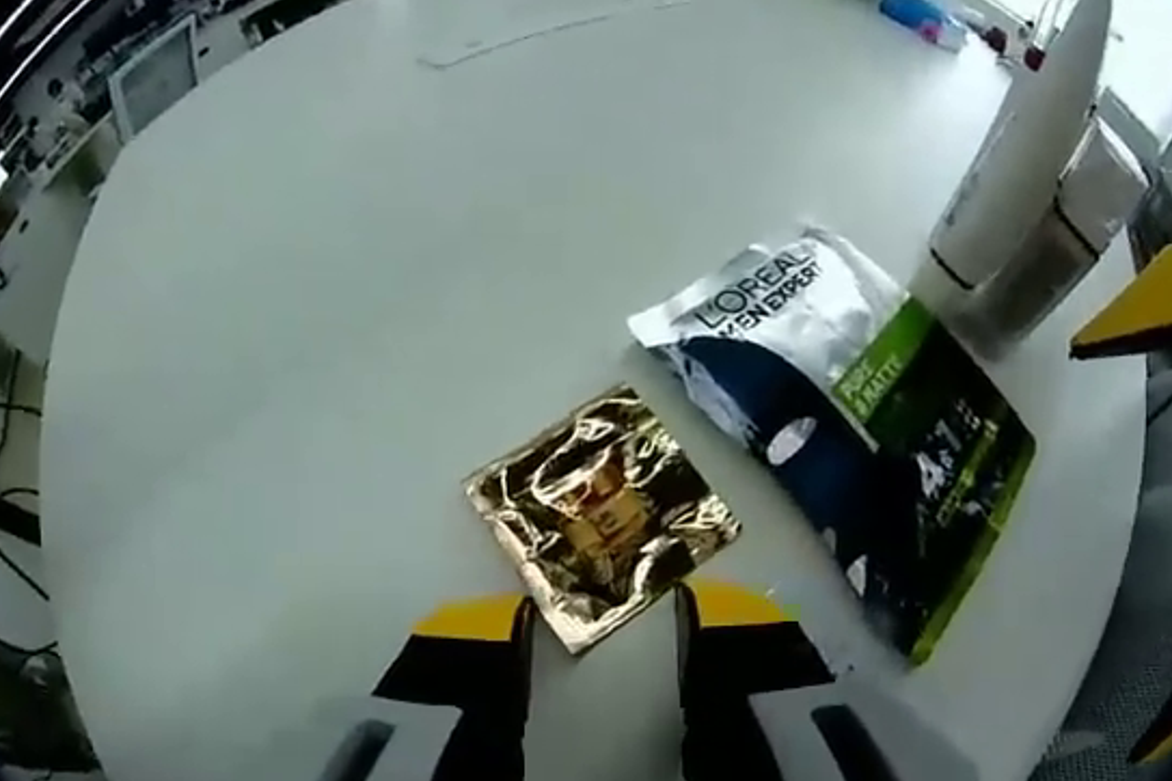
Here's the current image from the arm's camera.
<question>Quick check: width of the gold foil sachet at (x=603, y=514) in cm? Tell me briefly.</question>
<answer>6.2cm, roughly.</answer>
